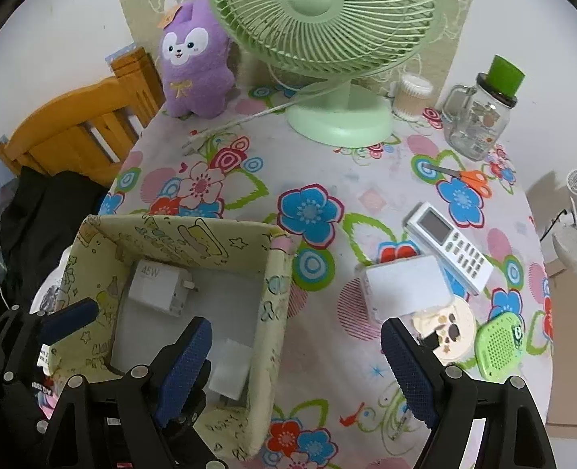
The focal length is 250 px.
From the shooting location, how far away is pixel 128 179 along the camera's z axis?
0.33 metres

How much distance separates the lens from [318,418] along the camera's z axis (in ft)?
0.59

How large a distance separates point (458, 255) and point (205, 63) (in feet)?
1.41

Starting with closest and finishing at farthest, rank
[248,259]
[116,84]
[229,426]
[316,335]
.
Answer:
[229,426] < [248,259] < [316,335] < [116,84]

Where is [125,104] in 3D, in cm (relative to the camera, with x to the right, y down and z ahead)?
(-35.4, -29.1, 40.1)

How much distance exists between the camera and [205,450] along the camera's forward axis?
0.219 feet

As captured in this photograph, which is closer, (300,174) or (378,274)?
(378,274)

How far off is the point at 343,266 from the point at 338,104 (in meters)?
0.24

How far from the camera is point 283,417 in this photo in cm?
18.2

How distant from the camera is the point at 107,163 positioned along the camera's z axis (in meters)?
0.60

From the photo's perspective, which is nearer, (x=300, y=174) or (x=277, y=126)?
(x=300, y=174)

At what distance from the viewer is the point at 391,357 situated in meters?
0.10

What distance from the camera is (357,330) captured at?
217 millimetres

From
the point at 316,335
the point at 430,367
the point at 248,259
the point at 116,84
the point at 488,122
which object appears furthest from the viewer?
the point at 116,84

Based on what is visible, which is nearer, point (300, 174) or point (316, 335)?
point (316, 335)

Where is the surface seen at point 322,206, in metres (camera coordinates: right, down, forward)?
(0.039, -0.032, 0.282)

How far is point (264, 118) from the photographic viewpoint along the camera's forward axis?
366 millimetres

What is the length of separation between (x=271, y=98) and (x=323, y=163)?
18.7cm

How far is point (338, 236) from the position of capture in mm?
263

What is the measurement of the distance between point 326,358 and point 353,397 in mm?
48

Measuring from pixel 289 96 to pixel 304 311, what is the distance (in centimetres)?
36.0

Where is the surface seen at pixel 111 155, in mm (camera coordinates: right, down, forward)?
(-541, -252, 590)

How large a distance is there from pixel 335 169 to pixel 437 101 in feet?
1.00
